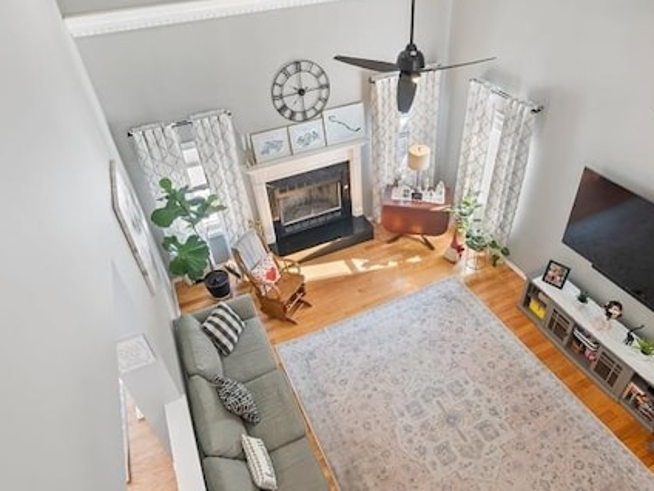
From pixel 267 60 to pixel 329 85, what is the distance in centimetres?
82

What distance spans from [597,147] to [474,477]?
3272 mm

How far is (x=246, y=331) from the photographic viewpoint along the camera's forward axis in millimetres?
4892

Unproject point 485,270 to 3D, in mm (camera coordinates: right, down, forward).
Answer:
(2117, 337, 5899)

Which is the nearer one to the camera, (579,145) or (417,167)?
(579,145)

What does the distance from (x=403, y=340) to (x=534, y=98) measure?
3.03m

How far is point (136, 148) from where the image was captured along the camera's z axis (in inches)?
197

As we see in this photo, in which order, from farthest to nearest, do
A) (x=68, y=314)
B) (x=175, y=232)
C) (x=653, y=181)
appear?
(x=175, y=232)
(x=653, y=181)
(x=68, y=314)

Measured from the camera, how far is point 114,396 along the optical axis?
7.29 ft

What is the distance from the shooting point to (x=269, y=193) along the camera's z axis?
610 centimetres

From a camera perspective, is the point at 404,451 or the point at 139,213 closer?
the point at 404,451

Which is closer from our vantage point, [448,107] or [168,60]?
[168,60]

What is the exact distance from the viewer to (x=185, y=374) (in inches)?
164

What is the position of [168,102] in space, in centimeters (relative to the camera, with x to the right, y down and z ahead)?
(-171, -156, 501)

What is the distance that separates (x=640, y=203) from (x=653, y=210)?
12 cm

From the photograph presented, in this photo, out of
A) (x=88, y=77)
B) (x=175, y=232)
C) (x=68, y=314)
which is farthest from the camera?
(x=175, y=232)

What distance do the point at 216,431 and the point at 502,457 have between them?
8.37 feet

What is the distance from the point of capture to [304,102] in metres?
5.59

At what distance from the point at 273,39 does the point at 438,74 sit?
7.42ft

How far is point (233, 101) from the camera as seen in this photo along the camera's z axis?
5261 millimetres

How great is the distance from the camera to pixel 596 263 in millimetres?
4397

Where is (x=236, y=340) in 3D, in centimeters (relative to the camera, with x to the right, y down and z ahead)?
(-92, 98, 476)

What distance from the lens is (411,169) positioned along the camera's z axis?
6073mm
